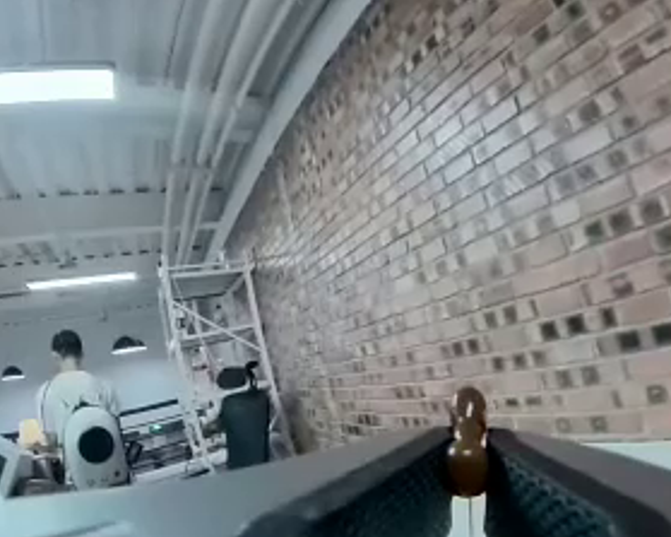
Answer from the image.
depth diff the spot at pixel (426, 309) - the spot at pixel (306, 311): -0.89 m.
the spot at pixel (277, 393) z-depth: 2.73 m.
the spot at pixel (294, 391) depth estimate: 2.42 m.
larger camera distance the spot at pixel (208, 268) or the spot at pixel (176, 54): The spot at pixel (208, 268).
